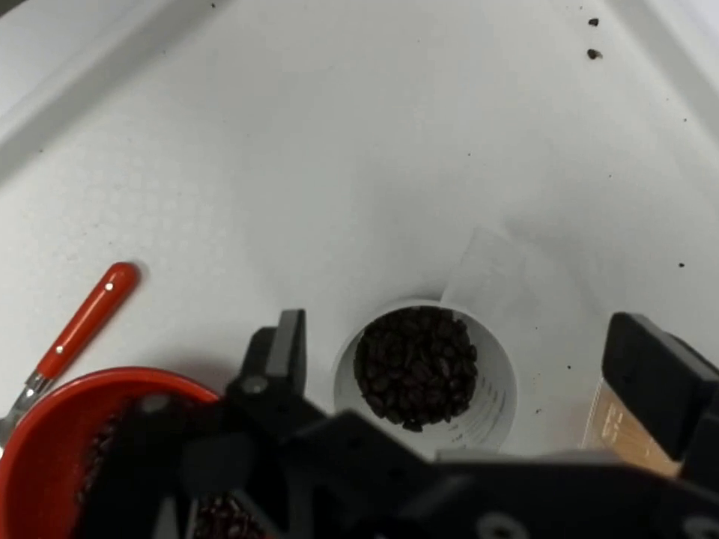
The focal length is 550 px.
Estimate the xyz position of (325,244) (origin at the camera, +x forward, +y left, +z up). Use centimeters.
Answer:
(32.4, 2.0, 1.5)

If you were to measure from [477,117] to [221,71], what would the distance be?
15.2 cm

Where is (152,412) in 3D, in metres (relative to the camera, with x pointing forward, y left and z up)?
(0.105, 0.040, -0.028)

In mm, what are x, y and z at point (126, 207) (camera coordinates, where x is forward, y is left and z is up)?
(331, 141, 37)

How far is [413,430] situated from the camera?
32.1cm

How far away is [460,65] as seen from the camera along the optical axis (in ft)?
1.032

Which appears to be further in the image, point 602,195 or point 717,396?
point 602,195

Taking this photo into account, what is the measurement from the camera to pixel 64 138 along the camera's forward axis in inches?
13.03

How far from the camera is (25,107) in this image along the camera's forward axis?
30.8cm

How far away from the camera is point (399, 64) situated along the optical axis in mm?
317

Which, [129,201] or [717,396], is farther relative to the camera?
[129,201]

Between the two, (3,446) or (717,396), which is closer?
(717,396)

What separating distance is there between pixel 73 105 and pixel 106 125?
0.066ft

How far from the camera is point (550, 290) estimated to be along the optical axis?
1.042 ft

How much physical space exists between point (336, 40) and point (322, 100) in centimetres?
3.5

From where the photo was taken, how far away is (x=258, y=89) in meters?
0.322

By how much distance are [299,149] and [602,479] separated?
0.269 meters

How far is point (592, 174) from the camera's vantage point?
31.4 cm

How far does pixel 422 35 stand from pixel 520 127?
7.7cm

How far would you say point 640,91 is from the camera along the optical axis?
31.0cm

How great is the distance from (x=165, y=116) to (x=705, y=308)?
1.088 feet
